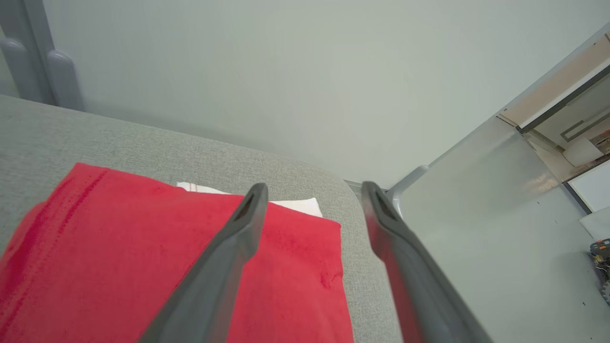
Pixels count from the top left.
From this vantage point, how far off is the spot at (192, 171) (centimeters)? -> approximately 24.6 cm
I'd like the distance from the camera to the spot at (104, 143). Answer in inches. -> approximately 8.9 in
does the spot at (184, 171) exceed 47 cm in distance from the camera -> no
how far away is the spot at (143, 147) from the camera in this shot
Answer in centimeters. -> approximately 24.2 cm
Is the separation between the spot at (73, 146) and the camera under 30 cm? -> yes
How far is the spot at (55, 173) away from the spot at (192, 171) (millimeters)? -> approximately 107 mm
